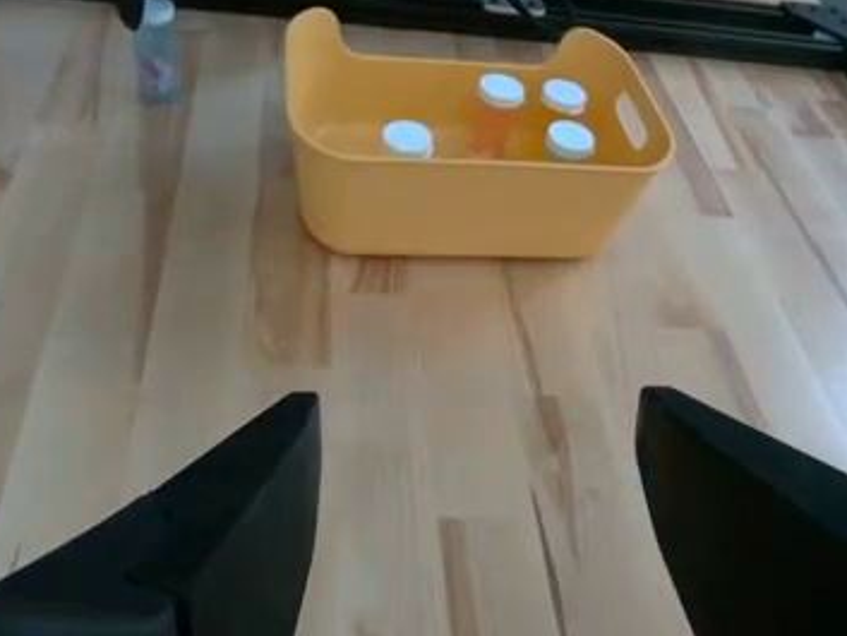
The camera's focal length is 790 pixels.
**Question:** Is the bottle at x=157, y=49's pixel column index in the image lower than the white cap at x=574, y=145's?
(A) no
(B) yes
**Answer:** (B) yes

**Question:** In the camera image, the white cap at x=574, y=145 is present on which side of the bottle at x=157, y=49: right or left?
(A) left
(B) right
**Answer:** (B) right

